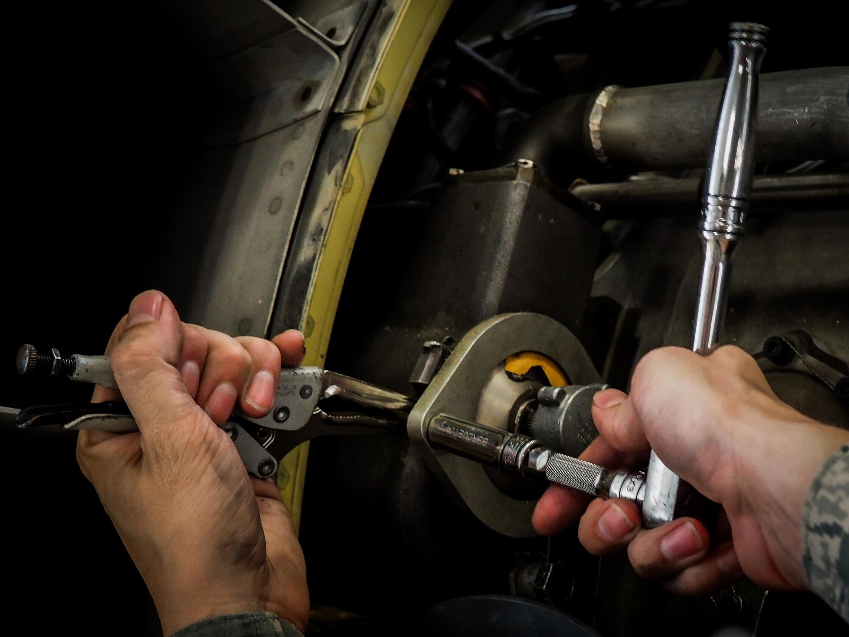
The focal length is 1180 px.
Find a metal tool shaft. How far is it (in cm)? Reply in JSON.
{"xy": [717, 226], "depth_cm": 44.6}
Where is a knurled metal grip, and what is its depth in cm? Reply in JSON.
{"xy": [574, 473], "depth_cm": 45.1}
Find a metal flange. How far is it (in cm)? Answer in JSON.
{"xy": [464, 404], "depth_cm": 52.6}
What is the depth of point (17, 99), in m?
0.566
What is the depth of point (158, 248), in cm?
57.2
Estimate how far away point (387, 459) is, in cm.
54.7
